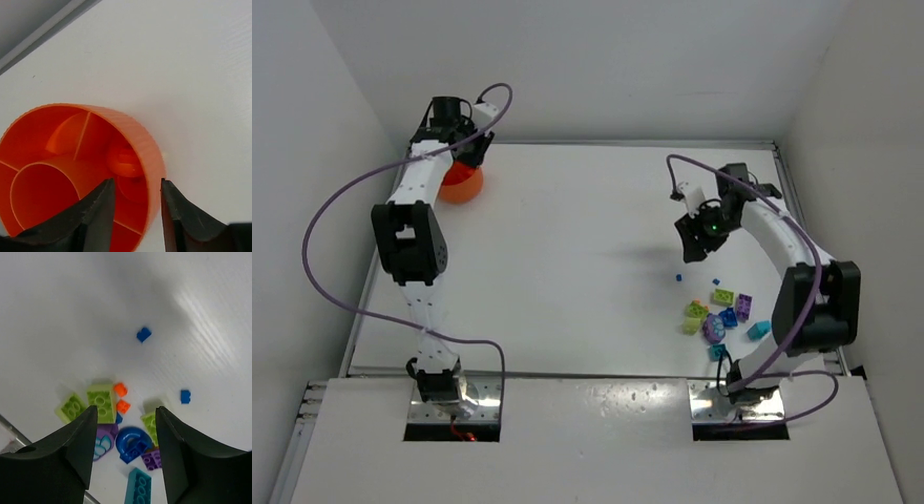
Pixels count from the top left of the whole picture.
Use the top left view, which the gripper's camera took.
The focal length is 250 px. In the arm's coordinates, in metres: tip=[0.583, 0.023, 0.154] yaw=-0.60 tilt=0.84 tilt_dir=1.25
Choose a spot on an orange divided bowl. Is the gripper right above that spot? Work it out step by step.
Orange divided bowl: pixel (149, 154)
Where the gripper would land: (177, 162)
Gap right in the image ≈ -0.012 m
Gap up in the image ≈ 0.012 m
Image right, in the arm's axes = (cos(yaw), sin(yaw)) = (cos(-0.60), sin(-0.60)) = (0.825, -0.565)
Image up, in the arm's axes = (-sin(yaw), cos(yaw)) = (0.565, 0.825)
Move = gap right × image right + gap up × image up = -0.012 × (0.825, -0.565) + 0.012 × (0.565, 0.825) = (-0.003, 0.017) m
New position = tip + move = (0.583, 0.023) + (-0.003, 0.017) = (0.580, 0.040) m
Length of the move = √((-0.003)² + 0.017²) = 0.017 m
Lined up (within 0.02 m)? 0.017 < 0.02, so yes
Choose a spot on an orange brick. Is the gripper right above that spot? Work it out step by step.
Orange brick: pixel (125, 162)
Where the gripper would land: (177, 162)
Gap right in the image ≈ -0.035 m
Gap up in the image ≈ 0.005 m
Image right, in the arm's axes = (cos(yaw), sin(yaw)) = (cos(-0.60), sin(-0.60)) = (0.825, -0.565)
Image up, in the arm's axes = (-sin(yaw), cos(yaw)) = (0.565, 0.825)
Move = gap right × image right + gap up × image up = -0.035 × (0.825, -0.565) + 0.005 × (0.565, 0.825) = (-0.026, 0.024) m
New position = tip + move = (0.583, 0.023) + (-0.026, 0.024) = (0.557, 0.047) m
Length of the move = √((-0.026)² + 0.024²) = 0.035 m
Lined up (within 0.02 m)? 0.035 ≥ 0.02, so no
